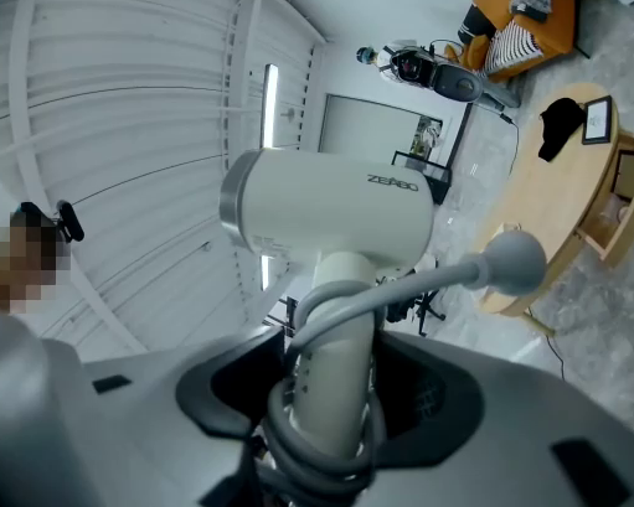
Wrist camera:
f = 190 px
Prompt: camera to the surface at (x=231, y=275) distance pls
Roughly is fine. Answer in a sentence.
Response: The surface at (x=231, y=275) sits 307 centimetres from the camera.

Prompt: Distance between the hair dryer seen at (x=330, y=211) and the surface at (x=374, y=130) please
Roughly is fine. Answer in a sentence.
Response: In the real scene, the hair dryer seen at (x=330, y=211) and the surface at (x=374, y=130) are separated by 385 centimetres, point to point.

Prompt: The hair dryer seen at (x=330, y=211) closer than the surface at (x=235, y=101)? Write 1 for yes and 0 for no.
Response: 1

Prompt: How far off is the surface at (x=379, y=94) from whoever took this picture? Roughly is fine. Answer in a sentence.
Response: The z-distance from the camera to the surface at (x=379, y=94) is 256 centimetres.

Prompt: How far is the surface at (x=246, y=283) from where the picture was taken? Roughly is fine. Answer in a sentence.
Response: The surface at (x=246, y=283) is at a depth of 350 centimetres.

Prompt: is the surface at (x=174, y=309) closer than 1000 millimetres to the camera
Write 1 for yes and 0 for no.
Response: 0

